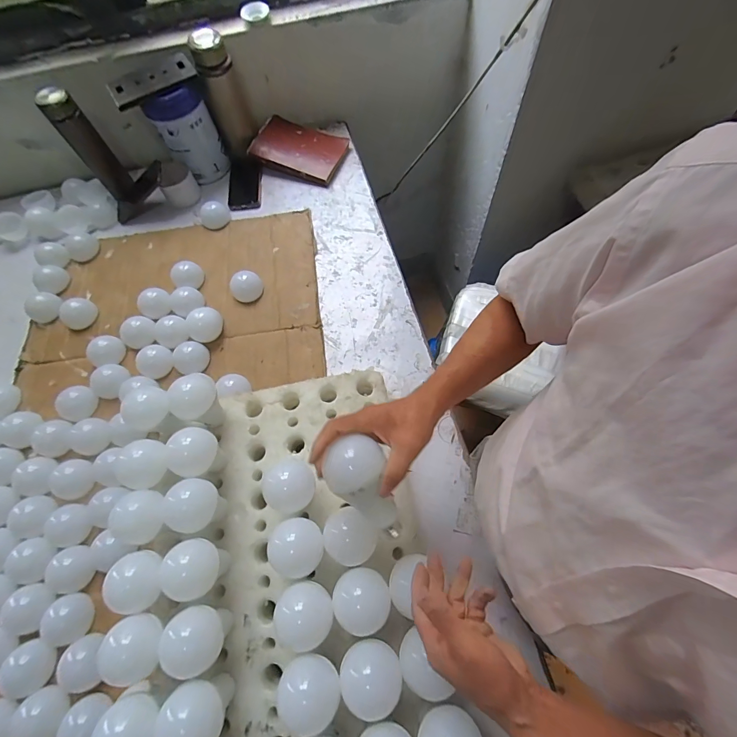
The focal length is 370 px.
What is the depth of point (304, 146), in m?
0.889
